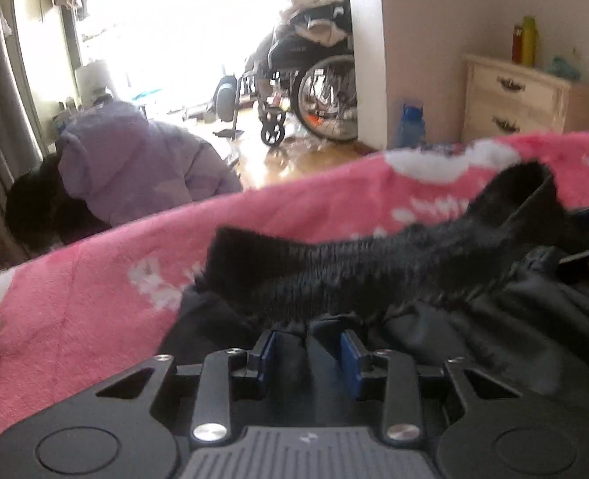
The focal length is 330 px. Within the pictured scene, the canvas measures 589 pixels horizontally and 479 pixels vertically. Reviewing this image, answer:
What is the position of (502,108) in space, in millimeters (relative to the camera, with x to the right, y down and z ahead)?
(859, -570, 1087)

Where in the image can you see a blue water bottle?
[413, 124]

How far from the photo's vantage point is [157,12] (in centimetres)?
200.0

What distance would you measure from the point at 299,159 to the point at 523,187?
1.526 m

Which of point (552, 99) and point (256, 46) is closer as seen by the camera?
point (552, 99)

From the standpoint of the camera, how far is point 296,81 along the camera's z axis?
1608mm

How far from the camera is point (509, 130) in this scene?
109.7cm

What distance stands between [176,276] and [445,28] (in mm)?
1482

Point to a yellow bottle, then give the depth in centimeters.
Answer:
[527,41], 92.8 centimeters

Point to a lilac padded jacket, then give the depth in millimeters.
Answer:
(138,162), 604 millimeters

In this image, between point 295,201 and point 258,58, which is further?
point 258,58

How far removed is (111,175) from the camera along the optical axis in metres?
0.567

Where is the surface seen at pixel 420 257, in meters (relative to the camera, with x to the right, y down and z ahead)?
(0.071, 0.010, 0.176)

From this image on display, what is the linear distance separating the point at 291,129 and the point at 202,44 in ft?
4.149

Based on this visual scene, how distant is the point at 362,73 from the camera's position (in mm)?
1361

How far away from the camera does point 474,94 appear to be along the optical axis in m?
1.212

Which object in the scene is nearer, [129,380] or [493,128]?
[129,380]

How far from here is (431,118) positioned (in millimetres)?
1316

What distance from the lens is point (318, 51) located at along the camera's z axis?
146.2cm

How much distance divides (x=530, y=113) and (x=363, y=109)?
0.777m
